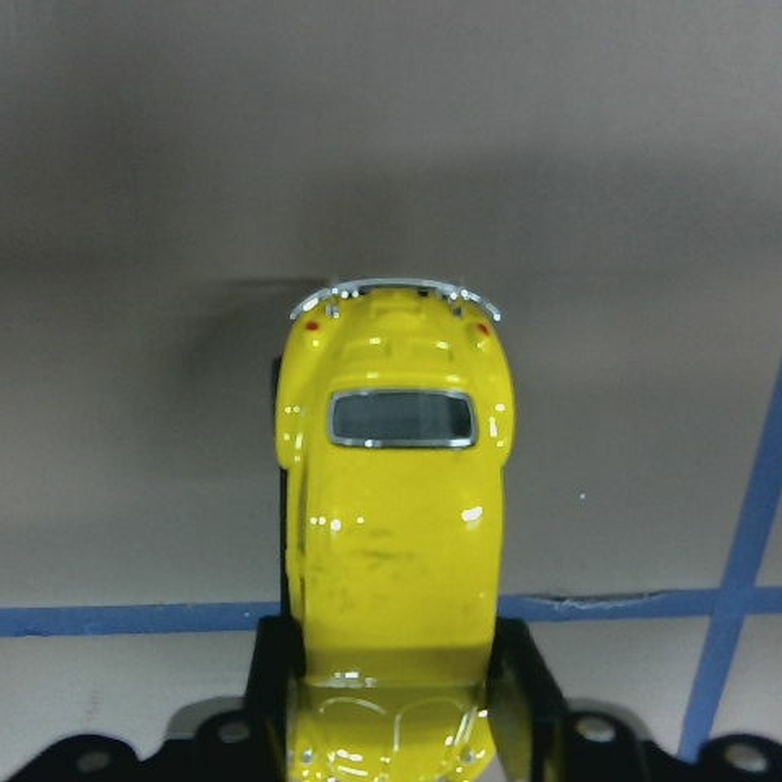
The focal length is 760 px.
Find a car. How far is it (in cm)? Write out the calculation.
Pixel: (393, 390)
Edge pixels: (395, 279), (395, 751)
Apparent span = 751 - 279 = 472 px
Actual span ≈ 9.1 cm
Depth = focal length · actual span / apparent span = 760 · 9.1 / 472 = 14.7 cm
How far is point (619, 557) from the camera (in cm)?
21.0
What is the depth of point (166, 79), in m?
0.150
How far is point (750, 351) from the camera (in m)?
0.183
